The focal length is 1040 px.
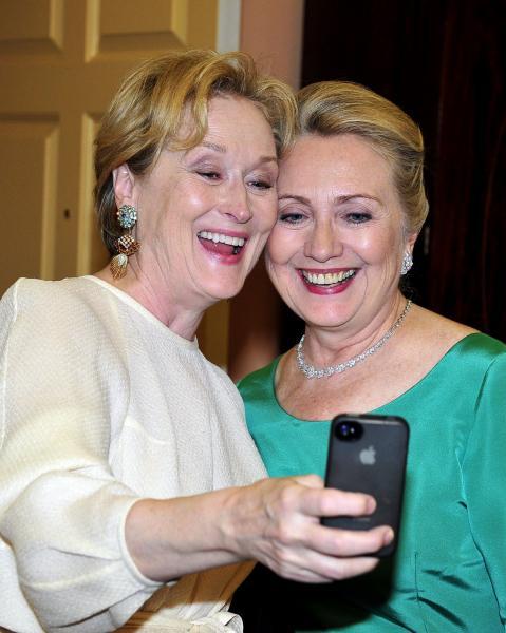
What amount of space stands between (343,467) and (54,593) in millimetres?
369

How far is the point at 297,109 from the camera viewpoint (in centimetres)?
188

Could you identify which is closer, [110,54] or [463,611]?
[463,611]

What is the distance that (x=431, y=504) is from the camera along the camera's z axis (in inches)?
67.6

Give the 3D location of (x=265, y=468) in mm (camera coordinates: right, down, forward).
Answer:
(23, 271, 1842)

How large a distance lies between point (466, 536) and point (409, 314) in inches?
17.9

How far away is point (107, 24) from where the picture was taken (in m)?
3.08

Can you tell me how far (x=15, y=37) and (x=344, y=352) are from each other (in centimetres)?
187

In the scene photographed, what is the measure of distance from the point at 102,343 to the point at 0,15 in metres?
2.23

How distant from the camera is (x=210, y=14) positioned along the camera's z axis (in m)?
2.86

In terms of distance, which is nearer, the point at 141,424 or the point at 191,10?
the point at 141,424

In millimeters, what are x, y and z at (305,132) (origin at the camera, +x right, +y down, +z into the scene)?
(97, -339, 1905)

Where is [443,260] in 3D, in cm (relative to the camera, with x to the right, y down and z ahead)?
(47, -14, 258)

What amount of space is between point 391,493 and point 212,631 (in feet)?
1.94

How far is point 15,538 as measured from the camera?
46.0 inches

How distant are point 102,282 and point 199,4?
5.01 feet

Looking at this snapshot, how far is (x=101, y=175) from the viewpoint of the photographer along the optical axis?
1705 mm

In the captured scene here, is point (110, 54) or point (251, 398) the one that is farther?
point (110, 54)

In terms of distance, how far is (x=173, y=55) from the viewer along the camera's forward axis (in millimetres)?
1673

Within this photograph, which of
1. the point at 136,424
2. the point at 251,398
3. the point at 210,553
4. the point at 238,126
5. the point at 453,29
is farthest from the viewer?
the point at 453,29

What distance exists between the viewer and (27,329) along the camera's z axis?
134 centimetres

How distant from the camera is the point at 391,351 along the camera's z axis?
1.93m

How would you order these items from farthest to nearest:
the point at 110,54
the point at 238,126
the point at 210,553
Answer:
1. the point at 110,54
2. the point at 238,126
3. the point at 210,553
